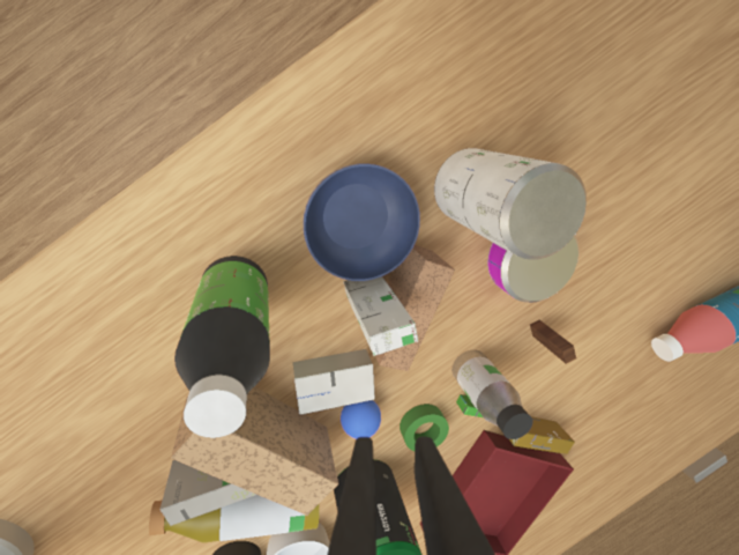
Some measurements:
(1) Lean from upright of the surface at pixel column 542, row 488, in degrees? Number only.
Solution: 1
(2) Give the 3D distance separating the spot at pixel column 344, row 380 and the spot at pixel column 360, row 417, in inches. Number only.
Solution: 1.8
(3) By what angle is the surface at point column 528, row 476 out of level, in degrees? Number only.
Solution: 0
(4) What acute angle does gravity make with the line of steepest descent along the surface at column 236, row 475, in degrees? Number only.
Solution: 90
